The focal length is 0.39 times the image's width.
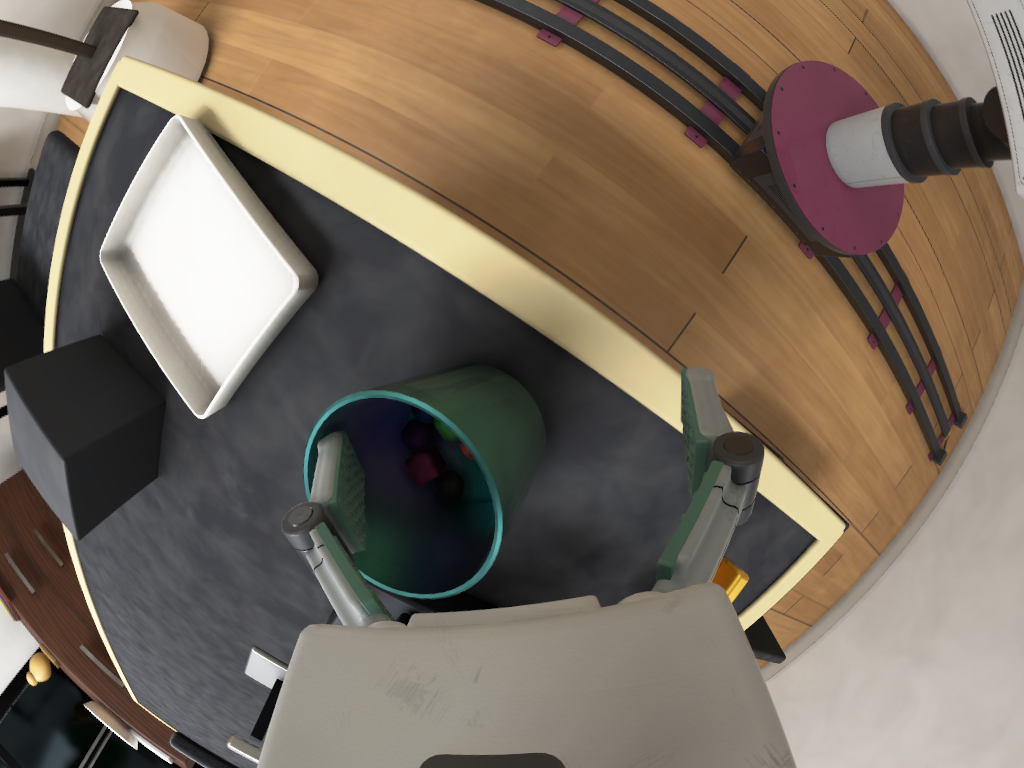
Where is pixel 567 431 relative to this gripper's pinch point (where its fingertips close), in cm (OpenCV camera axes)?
(3.5, 1.3, 9.3)

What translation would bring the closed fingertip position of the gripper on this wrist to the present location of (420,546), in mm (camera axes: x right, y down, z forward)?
(-47, 65, 28)

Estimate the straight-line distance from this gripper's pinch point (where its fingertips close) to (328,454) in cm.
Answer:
7.4

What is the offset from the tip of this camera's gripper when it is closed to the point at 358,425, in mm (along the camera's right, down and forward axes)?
(-75, 3, 25)

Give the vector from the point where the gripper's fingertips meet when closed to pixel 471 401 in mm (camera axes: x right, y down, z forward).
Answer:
(-17, -10, 0)

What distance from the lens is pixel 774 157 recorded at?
0.584 meters

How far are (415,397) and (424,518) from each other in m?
0.106

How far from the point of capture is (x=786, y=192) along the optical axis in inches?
23.98

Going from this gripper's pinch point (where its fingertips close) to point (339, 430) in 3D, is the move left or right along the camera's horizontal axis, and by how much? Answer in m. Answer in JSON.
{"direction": "left", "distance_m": 0.078}

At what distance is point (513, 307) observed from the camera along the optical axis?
21.9 centimetres

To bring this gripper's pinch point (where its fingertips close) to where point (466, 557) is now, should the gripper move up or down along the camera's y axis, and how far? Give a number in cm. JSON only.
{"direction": "down", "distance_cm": 6.3}

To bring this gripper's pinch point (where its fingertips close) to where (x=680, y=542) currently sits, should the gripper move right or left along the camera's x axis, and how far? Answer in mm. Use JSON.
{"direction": "right", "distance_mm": 36}

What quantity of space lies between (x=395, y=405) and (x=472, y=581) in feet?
0.362

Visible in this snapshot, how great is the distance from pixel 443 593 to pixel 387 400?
0.099 metres

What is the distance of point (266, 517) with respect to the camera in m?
0.280

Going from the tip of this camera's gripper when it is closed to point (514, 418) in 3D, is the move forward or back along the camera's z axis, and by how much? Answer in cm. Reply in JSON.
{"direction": "forward", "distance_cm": 2.3}

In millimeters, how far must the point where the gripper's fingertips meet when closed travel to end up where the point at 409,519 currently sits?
93

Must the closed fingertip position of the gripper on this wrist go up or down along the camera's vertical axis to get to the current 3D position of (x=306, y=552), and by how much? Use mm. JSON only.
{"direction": "down", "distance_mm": 35}

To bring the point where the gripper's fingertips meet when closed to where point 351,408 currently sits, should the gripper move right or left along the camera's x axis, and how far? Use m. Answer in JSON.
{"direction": "left", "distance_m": 0.069}

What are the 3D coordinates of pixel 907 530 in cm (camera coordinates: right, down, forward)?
(197.3, 73.1, 116.4)
